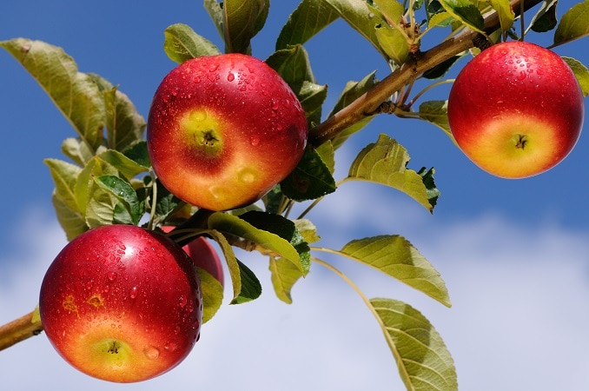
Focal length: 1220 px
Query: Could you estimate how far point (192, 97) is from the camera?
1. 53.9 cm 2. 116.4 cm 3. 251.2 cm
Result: 1
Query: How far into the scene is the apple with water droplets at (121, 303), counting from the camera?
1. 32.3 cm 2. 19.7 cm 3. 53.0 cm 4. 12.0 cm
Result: 3
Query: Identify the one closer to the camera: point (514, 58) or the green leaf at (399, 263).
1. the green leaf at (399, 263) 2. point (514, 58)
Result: 2
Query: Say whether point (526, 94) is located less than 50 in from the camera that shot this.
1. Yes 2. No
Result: 1
